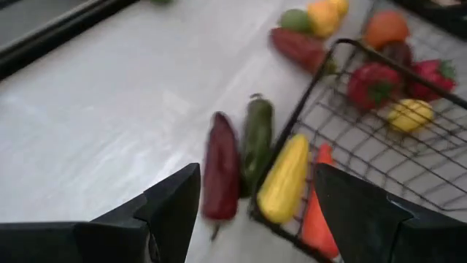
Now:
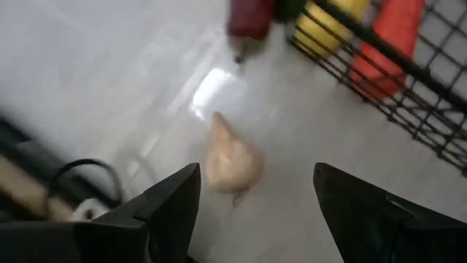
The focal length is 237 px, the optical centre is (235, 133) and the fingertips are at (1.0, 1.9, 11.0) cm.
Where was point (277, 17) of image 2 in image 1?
[241, 196]
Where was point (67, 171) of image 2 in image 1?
out of view
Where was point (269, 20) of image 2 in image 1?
[237, 204]
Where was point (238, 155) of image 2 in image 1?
out of view
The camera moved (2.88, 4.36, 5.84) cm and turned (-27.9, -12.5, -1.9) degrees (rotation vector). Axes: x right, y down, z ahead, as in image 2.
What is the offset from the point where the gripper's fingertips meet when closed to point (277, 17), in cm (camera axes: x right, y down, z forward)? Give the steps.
In image 1: (241, 196)
Lens distortion: small
Without the rotation = (241, 196) rotated by (27.9, 12.5, 1.9) degrees = (294, 79)
Disparity in y = 79 - 17 = 62 px
Pixels from centre = 79 - 133 = -54 px
Depth = (focal length · move down - pixels from centre · move ahead) / disparity = (237 · 4.36 - (-54) · 5.84) / 62 = (1033.32 - (-315.36)) / 62 = 1348.68 / 62 = 21.8 cm
Right of the camera = (x - centre x) · depth / focal length = (277 - 235) · 21.8 / 237 = 3.9 cm
Down from the camera = (y - centre y) · depth / focal length = (17 - 133) · 21.8 / 237 = -10.7 cm
Offset = (right, down, depth) - fingertips = (3.9, -10.7, 21.8) - (1.0, 1.9, 11.0) = (2.9, -12.6, 10.8) cm
Between the fingers? no
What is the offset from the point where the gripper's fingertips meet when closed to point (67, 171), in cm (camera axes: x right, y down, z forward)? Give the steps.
In image 1: out of view, so can't triangulate
Depth by eye ≈ 21.1 cm
Right of the camera ≈ -15.2 cm
Down from the camera ≈ 3.4 cm
Offset = (right, down, depth) - fingertips = (-15.2, 3.4, 21.1) - (1.0, 1.9, 11.0) = (-16.2, 1.5, 10.1) cm
Between the fingers? no
